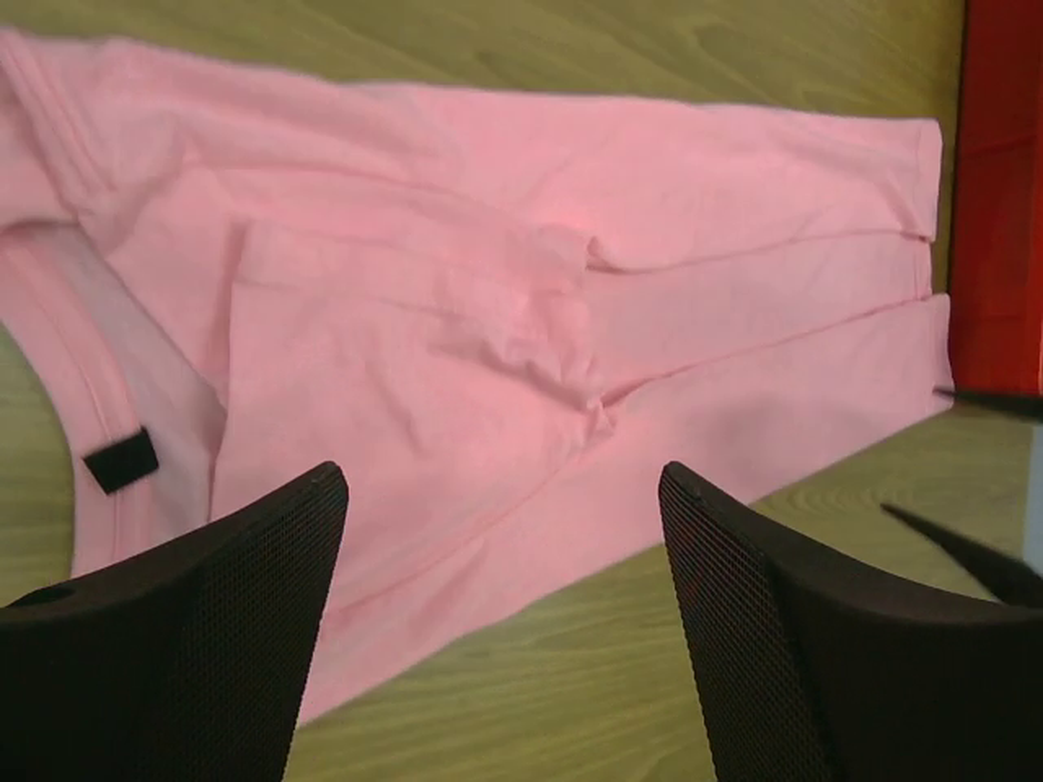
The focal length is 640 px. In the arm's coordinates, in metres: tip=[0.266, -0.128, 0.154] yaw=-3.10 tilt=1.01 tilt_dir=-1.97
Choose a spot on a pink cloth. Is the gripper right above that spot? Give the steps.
Pink cloth: at (497, 302)
Going straight down, the gripper lands at: (324, 443)
Error right in the picture ≈ 0.082 m
Error up in the picture ≈ 0.064 m
Picture right, in the arm's axes = (cos(yaw), sin(yaw)) = (cos(-3.10), sin(-3.10)) = (-0.999, -0.042)
Picture up, in the arm's axes = (-sin(yaw), cos(yaw)) = (0.042, -0.999)
Move = error right * picture right + error up * picture up = 0.082 * (-0.999, -0.042) + 0.064 * (0.042, -0.999) = (-0.079, -0.067) m
New position = tip + move = (0.266, -0.128) + (-0.079, -0.067) = (0.187, -0.195) m
Length of the move = sqrt((-0.079)^2 + (-0.067)^2) = 0.104 m
Lined up (within 0.02 m)? 0.104 >= 0.02, so no
